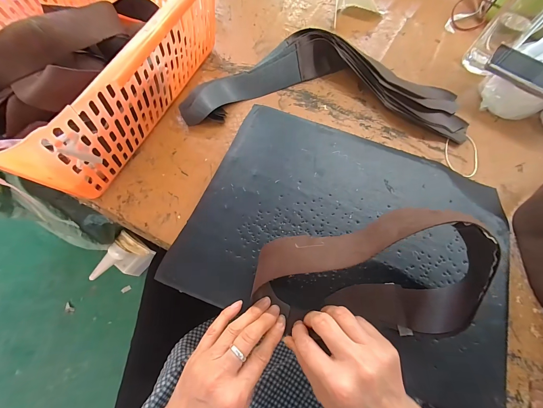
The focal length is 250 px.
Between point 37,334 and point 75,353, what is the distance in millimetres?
161

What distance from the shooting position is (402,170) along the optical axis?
369mm

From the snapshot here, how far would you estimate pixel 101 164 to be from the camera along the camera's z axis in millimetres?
318

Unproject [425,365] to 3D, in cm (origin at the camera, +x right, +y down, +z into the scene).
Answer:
(17.3, 18.2, 27.7)

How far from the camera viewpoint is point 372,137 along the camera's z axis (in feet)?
1.38

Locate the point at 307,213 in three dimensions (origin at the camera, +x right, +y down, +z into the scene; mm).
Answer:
(50, 13, 340)

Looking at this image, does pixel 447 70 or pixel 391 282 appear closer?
pixel 391 282

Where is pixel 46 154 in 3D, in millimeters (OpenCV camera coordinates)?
(-222, -49, 242)

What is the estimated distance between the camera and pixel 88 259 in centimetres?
99.0

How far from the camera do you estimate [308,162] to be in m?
0.37

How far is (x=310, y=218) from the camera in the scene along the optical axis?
0.34 meters

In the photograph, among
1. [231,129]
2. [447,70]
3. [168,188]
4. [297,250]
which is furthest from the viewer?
[447,70]

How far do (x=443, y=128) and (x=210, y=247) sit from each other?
0.44m

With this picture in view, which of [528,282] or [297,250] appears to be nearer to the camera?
[297,250]

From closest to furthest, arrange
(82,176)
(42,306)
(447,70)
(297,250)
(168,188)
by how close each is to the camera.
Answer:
(297,250)
(82,176)
(168,188)
(447,70)
(42,306)

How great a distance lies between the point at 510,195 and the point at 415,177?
6.44 inches

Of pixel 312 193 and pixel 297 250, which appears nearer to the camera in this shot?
pixel 297 250

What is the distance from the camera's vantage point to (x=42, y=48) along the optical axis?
317 millimetres

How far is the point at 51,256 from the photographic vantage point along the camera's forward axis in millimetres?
1008

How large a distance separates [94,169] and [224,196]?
0.17 m

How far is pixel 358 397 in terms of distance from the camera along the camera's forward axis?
195 millimetres

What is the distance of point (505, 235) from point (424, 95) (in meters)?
0.28

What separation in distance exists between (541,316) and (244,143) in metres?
0.46
